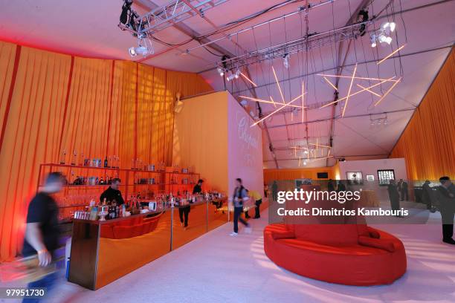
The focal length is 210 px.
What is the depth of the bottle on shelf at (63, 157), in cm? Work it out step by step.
Edge pixels: (64, 149), (63, 164)
Physical size ≈ 31.9 cm
Size in pixels = √((64 - 63)² + (164 - 149)²) = 15 px
Distance = focal length × physical size / size in pixels = 210 × 31.9 / 15 = 446.6 cm
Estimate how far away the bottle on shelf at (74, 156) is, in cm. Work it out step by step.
Edge pixels: (75, 150), (73, 164)
Physical size ≈ 34.2 cm
Size in pixels = √((75 - 73)² + (164 - 150)²) = 14 px
Distance = focal length × physical size / size in pixels = 210 × 34.2 / 14 = 513.0 cm
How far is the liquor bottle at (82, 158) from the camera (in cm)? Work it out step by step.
Edge pixels: (82, 151), (81, 165)
Physical size ≈ 32.3 cm
Size in pixels = √((82 - 81)² + (165 - 151)²) = 14 px
Distance = focal length × physical size / size in pixels = 210 × 32.3 / 14 = 484.5 cm
